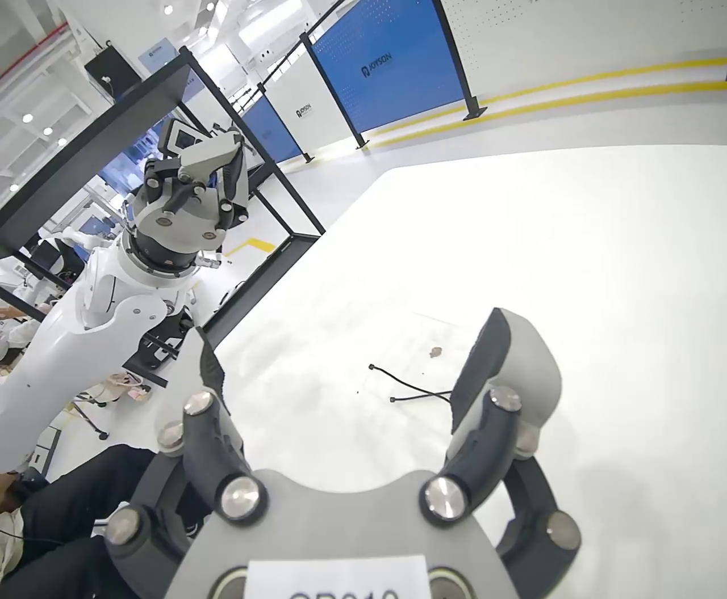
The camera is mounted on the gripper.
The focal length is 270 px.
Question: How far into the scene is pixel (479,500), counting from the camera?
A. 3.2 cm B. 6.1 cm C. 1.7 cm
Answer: B

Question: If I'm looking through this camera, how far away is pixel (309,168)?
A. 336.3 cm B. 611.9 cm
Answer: A

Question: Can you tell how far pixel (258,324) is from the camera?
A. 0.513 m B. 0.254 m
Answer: A

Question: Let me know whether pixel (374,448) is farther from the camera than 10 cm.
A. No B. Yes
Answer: B

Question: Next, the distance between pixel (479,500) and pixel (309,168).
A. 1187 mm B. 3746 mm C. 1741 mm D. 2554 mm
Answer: B

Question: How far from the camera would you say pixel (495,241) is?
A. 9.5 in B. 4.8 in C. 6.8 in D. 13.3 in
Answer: D

